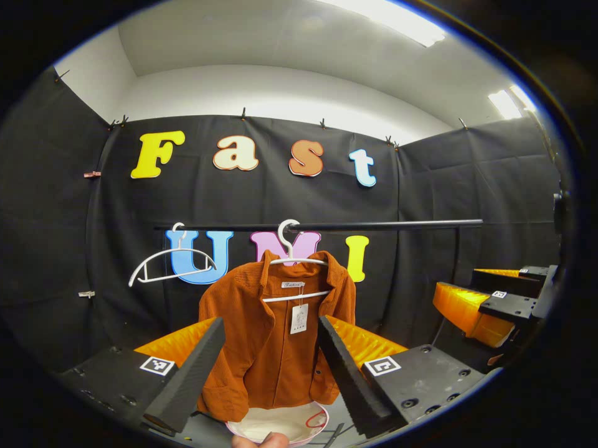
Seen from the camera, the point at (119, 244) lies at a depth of 69.9 centimetres.
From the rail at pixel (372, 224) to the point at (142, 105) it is 158.4 centimetres.
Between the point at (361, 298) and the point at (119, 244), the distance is 135.7 centimetres.
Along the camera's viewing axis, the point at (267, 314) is 31.6 centimetres out.
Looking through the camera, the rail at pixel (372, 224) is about 35.8 centimetres away.
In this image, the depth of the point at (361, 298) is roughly 102.6 centimetres.
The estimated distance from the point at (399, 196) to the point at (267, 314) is 110.9 centimetres.
